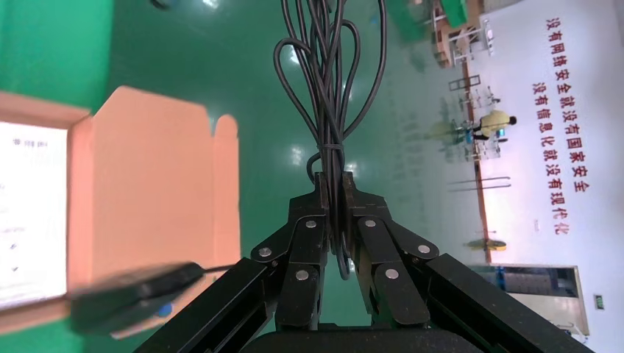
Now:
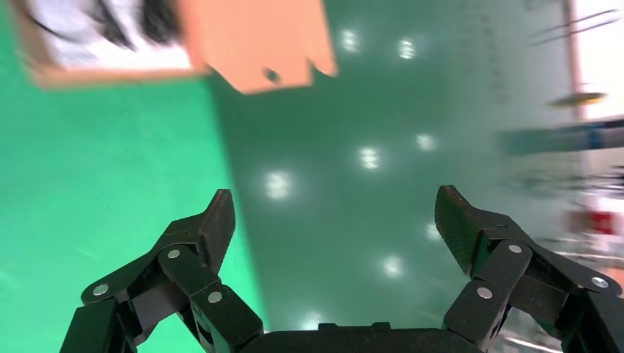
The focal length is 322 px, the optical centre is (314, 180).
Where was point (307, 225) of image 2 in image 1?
out of view
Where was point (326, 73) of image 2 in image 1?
hidden
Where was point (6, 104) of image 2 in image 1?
out of view
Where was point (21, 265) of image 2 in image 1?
out of view
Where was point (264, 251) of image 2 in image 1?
out of view
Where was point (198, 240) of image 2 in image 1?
on the gripper
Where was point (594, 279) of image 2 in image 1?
on the gripper
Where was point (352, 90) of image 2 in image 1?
hidden
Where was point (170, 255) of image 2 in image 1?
on the gripper
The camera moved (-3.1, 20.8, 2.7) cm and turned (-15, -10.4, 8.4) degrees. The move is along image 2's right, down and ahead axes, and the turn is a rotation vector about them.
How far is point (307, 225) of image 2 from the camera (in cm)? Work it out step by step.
In image 1: out of view, so can't triangulate
Depth by eye ≈ 57.8 cm
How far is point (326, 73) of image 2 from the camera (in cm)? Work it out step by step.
In image 1: hidden, so can't triangulate
Depth by eye ≈ 60.3 cm
